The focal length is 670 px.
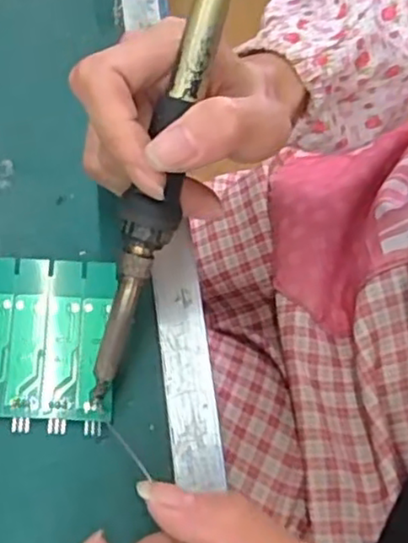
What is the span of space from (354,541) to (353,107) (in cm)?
23.1

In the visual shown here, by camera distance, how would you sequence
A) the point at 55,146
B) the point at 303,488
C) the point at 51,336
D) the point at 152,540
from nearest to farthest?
the point at 152,540
the point at 51,336
the point at 55,146
the point at 303,488

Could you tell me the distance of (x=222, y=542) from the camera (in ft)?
0.684

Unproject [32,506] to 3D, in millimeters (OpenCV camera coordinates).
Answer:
(-67, 90, 263)

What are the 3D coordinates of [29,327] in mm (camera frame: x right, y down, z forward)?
(-70, 22, 268)

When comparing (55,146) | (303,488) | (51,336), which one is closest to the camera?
(51,336)

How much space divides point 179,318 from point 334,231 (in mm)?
220

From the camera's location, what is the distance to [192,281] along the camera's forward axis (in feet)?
0.965

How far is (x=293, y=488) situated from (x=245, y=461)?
31mm

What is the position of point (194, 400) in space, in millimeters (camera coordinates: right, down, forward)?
(-5, 51, 273)

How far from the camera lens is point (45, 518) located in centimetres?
26.1

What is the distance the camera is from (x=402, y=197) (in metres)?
0.434

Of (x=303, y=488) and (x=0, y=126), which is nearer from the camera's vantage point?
(x=0, y=126)

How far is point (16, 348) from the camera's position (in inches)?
10.44

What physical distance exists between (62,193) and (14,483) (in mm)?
125

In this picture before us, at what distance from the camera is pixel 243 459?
413mm

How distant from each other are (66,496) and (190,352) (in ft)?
0.241

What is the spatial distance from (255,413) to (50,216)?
0.196m

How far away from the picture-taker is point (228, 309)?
0.522 m

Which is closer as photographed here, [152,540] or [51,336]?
[152,540]

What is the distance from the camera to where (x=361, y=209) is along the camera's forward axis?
0.490 meters

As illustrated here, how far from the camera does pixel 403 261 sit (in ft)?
1.344
